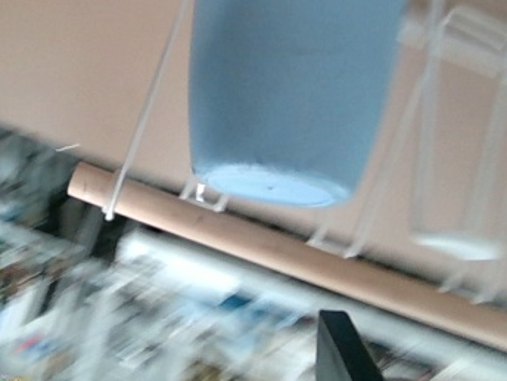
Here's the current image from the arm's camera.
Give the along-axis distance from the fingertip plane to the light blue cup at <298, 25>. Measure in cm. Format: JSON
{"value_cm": 0.9}
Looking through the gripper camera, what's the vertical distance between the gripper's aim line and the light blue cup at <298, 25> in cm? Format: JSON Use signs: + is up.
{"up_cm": 9.1}
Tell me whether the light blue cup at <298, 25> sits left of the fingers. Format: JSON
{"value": false}
